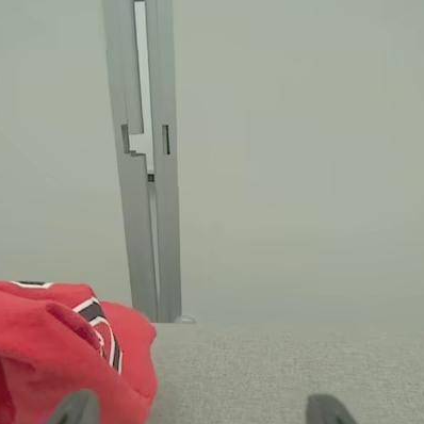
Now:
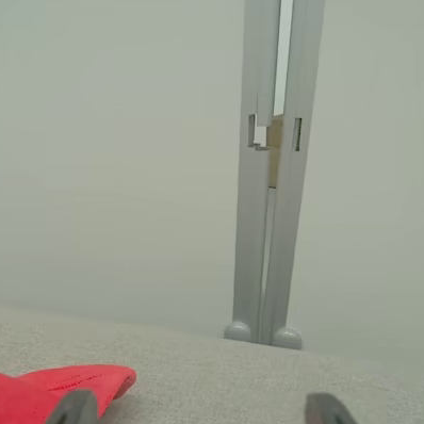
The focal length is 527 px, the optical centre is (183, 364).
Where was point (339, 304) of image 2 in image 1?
[224, 286]
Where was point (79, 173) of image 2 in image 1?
out of view
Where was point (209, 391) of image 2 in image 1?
hidden
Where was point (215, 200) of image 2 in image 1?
[102, 204]
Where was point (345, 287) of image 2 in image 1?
[227, 270]
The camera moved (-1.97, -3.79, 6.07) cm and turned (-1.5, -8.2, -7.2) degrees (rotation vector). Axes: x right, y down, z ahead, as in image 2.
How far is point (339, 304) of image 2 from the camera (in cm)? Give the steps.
Match in image 1: (224, 286)
Lens distortion: small
Without the rotation = (224, 286) rotated by (1.5, 8.2, 7.2) degrees = (312, 281)
Parallax in x = 312 - 339 = -27 px
Pixels from centre = 312 - 183 = 129 px
Depth = (focal length · move right - pixels from centre · move ahead) / parallax = (527 · (-1.97) - 129 · 6.07) / (-27) = (-1038.19 - 783.03) / (-27) = -1821.22 / (-27) = 67.5 cm
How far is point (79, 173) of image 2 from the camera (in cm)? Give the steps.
Match in image 1: out of view, so can't triangulate
Depth ≈ 69.0 cm
